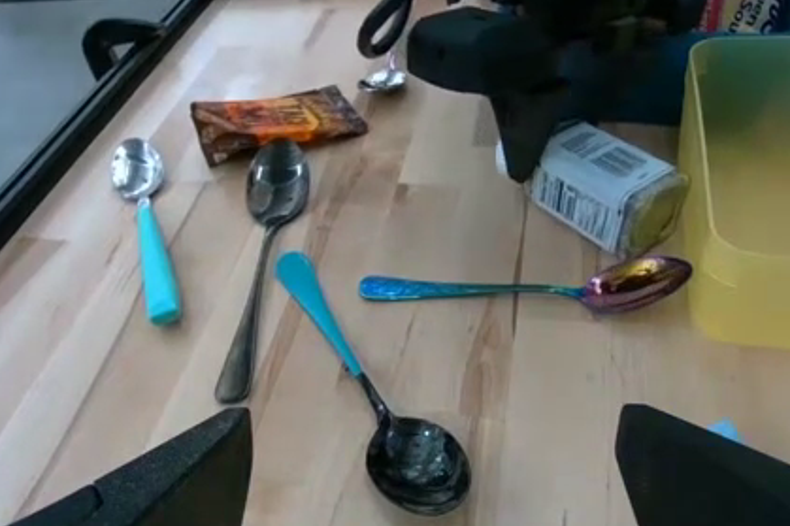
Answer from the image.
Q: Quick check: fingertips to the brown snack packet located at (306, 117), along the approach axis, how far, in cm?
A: approximately 39.9 cm
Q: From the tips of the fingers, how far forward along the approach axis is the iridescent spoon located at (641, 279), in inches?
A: approximately 8.1 in
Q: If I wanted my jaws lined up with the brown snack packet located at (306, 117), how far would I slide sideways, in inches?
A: left by 2.7 in
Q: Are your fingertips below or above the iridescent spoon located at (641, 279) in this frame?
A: below
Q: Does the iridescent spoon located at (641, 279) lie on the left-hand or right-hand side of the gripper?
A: right
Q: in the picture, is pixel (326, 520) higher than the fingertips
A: no
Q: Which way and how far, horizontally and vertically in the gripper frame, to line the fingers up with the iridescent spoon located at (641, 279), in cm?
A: right by 12.3 cm; down by 3.0 cm
